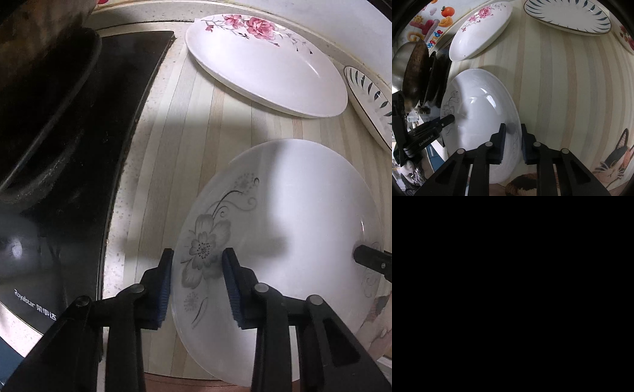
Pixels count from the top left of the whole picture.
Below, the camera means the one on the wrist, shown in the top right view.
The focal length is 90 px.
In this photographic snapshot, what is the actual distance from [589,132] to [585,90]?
0.176 feet

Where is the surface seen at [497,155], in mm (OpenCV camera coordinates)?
(-12, 43, 65)

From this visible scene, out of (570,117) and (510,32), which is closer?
(570,117)

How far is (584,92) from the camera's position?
0.090 m

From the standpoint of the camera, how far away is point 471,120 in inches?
6.51

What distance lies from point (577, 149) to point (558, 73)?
102 mm

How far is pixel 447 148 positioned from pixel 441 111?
0.090 meters

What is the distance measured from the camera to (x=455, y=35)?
188 millimetres

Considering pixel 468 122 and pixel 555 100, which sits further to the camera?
pixel 468 122

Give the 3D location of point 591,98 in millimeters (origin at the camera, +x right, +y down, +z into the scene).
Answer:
(99, -5, 85)

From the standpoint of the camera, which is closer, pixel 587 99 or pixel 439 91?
pixel 587 99

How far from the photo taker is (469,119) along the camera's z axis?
0.548 ft

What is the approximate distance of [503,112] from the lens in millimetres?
131

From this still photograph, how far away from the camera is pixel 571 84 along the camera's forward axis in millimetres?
98

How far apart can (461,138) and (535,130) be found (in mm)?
161

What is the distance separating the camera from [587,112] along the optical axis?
0.284 ft

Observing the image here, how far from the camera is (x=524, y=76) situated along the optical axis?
0.409 ft
